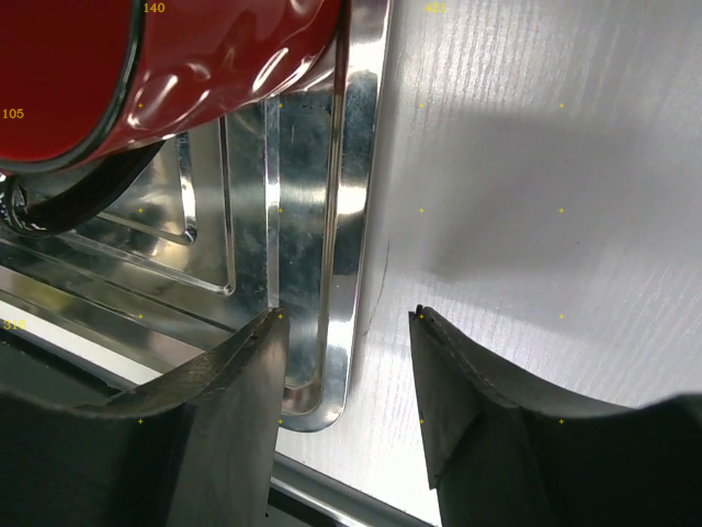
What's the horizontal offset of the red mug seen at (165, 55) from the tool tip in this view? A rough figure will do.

It comes to 27 millimeters left.

